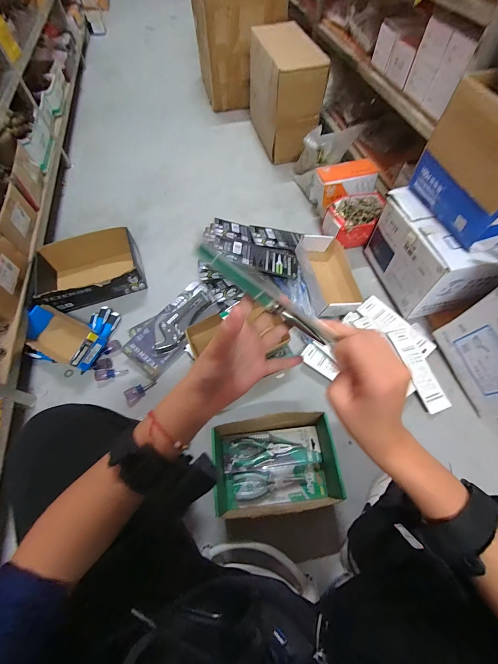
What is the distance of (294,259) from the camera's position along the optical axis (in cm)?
86.6

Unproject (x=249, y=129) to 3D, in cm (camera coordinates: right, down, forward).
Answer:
(0.5, -98.2, 131.5)

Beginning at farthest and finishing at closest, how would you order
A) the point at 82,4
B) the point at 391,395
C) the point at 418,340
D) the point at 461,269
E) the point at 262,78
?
the point at 82,4 → the point at 262,78 → the point at 418,340 → the point at 461,269 → the point at 391,395

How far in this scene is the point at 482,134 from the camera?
520 millimetres

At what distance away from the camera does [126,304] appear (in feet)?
2.905

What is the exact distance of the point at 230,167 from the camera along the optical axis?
122.1 cm

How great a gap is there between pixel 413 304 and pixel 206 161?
1065 mm

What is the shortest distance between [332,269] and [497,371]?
1.634 ft

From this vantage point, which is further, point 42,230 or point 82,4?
point 82,4

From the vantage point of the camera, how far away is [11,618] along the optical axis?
0.186 meters

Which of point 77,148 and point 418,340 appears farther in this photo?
point 77,148

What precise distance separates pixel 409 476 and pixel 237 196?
44.89 inches

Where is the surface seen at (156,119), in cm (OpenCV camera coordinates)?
(-44.3, -101.8, 129.9)

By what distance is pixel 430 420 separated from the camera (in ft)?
2.267

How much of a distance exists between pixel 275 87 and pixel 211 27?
480mm

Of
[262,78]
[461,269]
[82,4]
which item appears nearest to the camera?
[461,269]

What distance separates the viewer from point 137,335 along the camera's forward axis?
0.777m

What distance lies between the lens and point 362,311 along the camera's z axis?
836mm

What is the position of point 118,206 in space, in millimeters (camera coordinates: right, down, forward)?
(-530, -509, 1101)

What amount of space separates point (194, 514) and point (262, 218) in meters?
0.976

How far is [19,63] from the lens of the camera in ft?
3.210

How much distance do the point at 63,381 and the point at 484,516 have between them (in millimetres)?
883
